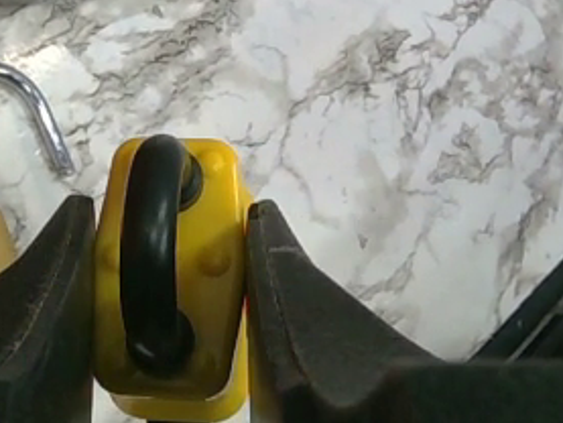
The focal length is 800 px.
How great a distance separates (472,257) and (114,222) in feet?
1.487

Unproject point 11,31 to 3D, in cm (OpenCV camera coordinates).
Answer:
(-12.1, -8.0, 34.0)

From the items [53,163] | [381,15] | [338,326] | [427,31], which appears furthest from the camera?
[427,31]

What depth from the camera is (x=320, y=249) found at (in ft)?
1.503

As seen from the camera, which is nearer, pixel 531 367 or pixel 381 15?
pixel 531 367

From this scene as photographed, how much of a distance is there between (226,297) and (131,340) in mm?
18

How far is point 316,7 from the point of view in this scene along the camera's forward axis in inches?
18.87

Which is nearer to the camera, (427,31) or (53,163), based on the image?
(53,163)

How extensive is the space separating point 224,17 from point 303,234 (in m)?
0.128

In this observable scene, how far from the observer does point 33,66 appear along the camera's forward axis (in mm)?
347

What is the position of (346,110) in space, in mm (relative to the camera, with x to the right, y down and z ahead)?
(39, -62, 487)

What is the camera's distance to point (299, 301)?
96 millimetres

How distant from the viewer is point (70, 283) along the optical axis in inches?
3.98

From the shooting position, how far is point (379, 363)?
0.078m

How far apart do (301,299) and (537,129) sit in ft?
1.901

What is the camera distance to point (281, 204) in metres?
0.441

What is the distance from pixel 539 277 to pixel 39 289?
0.557 meters

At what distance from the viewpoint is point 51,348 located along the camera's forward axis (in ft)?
0.281

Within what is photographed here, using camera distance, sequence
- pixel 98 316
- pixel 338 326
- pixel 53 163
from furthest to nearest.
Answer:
pixel 53 163 > pixel 98 316 > pixel 338 326

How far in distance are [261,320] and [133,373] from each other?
4.4 centimetres

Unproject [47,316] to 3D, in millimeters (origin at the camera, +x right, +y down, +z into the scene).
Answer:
(-27, 12, 90)

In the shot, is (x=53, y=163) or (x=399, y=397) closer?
(x=399, y=397)

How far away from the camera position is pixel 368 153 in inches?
19.53
